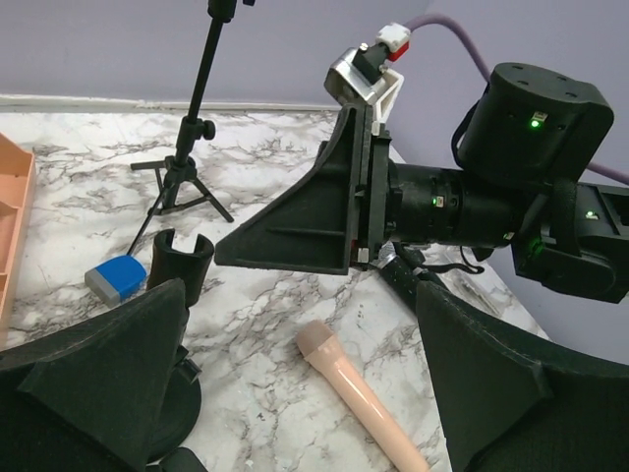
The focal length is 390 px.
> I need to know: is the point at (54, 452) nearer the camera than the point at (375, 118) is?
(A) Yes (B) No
A
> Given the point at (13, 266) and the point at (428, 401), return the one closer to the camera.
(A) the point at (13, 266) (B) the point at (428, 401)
A
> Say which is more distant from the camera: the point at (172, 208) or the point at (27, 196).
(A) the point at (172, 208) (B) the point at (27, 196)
A
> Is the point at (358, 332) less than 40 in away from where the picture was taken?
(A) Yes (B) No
A
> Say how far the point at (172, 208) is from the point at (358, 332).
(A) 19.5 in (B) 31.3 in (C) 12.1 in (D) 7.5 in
C
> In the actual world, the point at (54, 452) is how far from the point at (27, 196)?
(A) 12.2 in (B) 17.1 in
B
